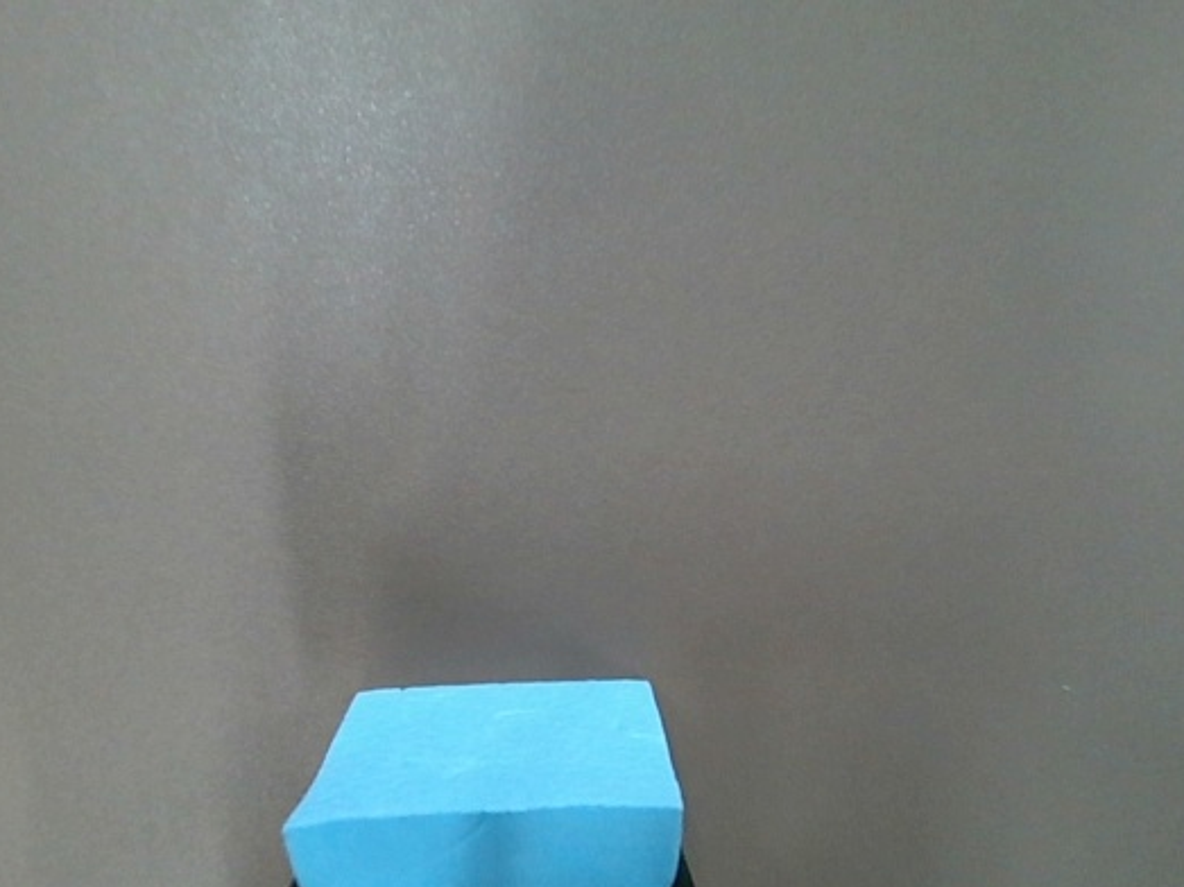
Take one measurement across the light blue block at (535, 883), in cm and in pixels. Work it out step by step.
Real size ≈ 5.2 cm
Edges: (299, 883), (671, 883)
Size in the image = 671 − 299 = 372 px
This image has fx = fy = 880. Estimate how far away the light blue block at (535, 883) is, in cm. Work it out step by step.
Distance = focal length × real size ÷ size in the image = 880 × 5.2 ÷ 372 = 12.3 cm
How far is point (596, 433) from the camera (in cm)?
17.4
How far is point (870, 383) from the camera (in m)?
0.174
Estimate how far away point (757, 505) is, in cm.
17.8
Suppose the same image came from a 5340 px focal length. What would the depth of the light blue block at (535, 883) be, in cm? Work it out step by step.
Distance = focal length × real size ÷ size in the image = 5340 × 5.2 ÷ 372 = 74.6 cm
